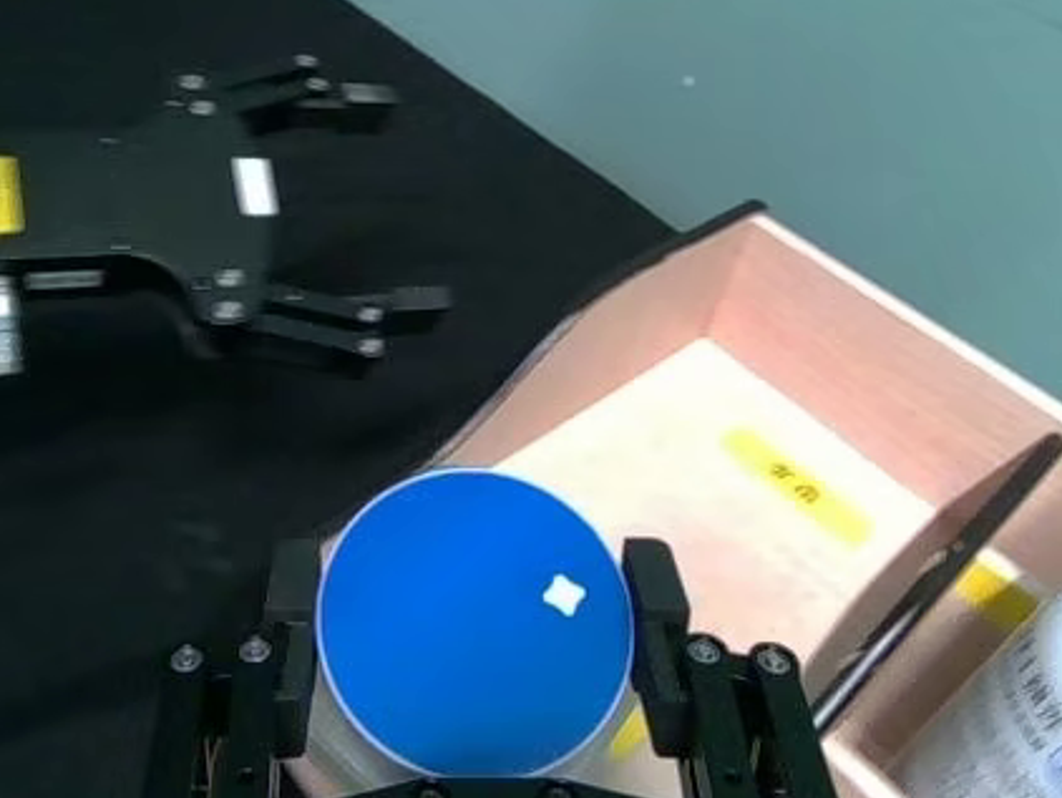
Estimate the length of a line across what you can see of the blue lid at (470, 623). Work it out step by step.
Actual size: about 4.7 cm
Edge pixels: (318, 623), (630, 623)
Size in pixels = 630 - 318 = 312 px
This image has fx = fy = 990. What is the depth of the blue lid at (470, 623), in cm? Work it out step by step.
Depth = focal length * actual size / size in pixels = 990 * 4.7 / 312 = 14.9 cm
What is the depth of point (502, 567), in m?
0.154
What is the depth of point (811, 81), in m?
0.466
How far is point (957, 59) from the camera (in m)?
0.412
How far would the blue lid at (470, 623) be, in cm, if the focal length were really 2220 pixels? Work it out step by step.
Depth = focal length * actual size / size in pixels = 2220 * 4.7 / 312 = 33.4 cm
